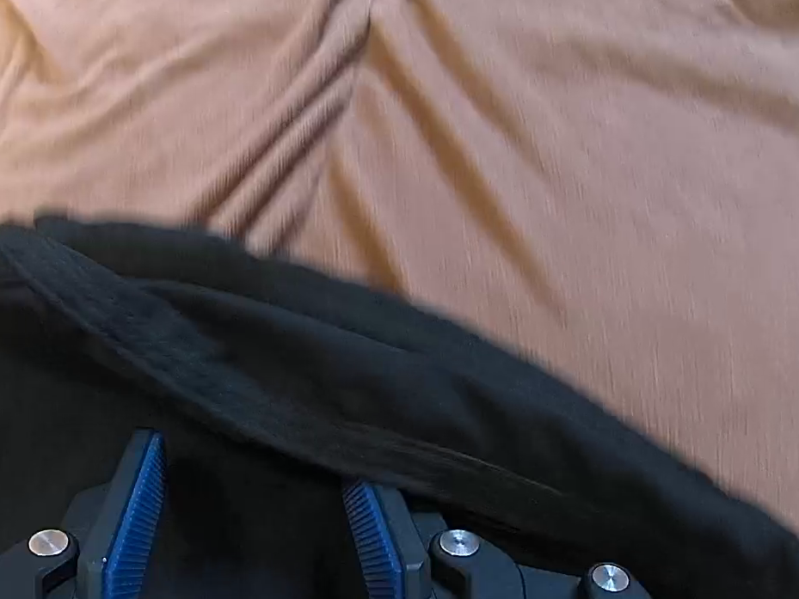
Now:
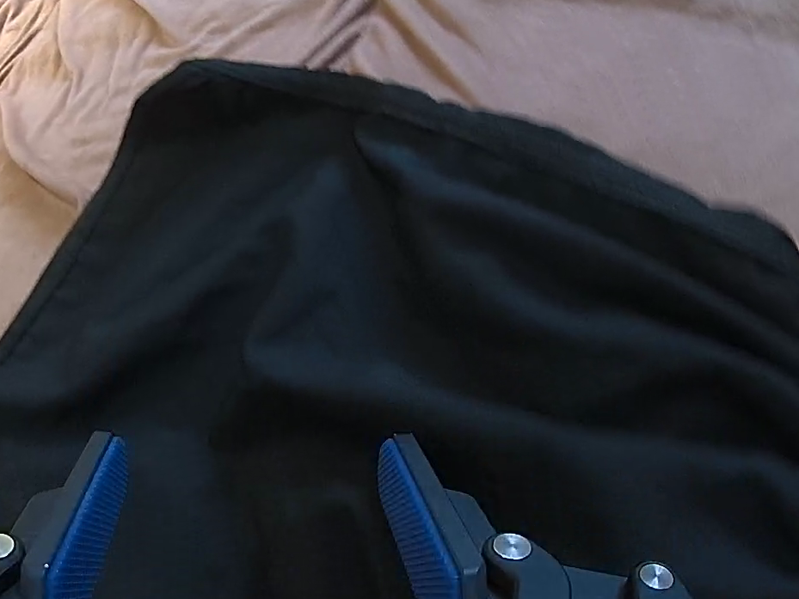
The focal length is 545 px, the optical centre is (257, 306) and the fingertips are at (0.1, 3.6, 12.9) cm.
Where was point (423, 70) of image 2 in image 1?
[448, 187]
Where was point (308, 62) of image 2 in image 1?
[257, 164]
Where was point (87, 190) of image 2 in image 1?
out of view
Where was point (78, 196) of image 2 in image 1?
out of view
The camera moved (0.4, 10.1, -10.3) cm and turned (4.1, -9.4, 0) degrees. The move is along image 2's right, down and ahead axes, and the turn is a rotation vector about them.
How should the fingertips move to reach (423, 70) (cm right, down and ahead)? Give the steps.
In image 1: (448, 187)
Lens distortion: too large to triangulate
Depth by eye ≈ 26.3 cm
Right of the camera ≈ 8.9 cm
Down from the camera ≈ -12.7 cm
From the fingertips = (right, down, depth) − fingertips = (8.9, -12.7, 26.3) − (0.1, 3.6, 12.9) = (8.8, -16.3, 13.4) cm
If I closed now, would that point be between the fingertips? no
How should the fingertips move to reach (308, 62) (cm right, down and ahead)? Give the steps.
In image 1: (257, 164)
Lens distortion: too large to triangulate
Depth by eye ≈ 30.5 cm
Right of the camera ≈ 3.1 cm
Down from the camera ≈ -14.7 cm
From the fingertips = (right, down, depth) − fingertips = (3.1, -14.7, 30.5) − (0.1, 3.6, 12.9) = (3.0, -18.3, 17.6) cm
If I closed now, would that point be between the fingertips? no
